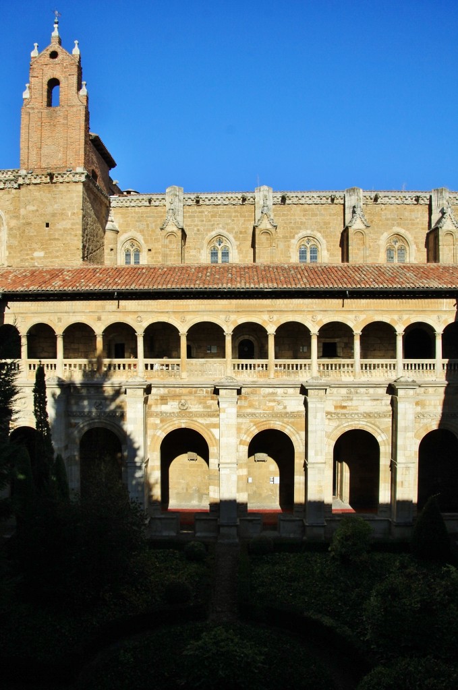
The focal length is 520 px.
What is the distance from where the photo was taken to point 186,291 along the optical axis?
2164cm

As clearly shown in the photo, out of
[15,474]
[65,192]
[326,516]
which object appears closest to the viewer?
[15,474]

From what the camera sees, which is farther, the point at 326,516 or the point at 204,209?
the point at 204,209

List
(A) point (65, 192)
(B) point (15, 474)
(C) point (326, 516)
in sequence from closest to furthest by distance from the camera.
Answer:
(B) point (15, 474), (C) point (326, 516), (A) point (65, 192)

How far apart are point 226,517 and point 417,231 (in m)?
18.8

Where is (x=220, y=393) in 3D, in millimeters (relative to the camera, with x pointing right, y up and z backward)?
(-326, -1943, -21016)

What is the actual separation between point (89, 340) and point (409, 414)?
14.7 m

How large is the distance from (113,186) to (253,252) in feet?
36.9

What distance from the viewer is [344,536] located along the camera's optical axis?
57.8 feet

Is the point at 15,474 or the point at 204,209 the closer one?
the point at 15,474

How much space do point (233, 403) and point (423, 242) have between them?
15.4m

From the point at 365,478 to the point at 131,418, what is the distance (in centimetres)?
1161

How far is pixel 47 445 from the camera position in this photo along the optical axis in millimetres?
19156

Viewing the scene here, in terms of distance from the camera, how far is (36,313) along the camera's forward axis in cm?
2250

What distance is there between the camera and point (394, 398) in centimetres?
2123

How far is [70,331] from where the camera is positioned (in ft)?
81.2

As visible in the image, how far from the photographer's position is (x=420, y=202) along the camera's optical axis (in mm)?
28922

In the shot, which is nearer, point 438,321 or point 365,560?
point 365,560

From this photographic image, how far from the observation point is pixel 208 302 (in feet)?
72.3

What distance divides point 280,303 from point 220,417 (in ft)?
17.6

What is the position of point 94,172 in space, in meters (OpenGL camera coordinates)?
(-7.48, 9.61, -29.08)

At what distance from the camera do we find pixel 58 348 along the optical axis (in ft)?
73.2

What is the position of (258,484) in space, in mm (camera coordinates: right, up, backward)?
(1410, -6617, -24781)
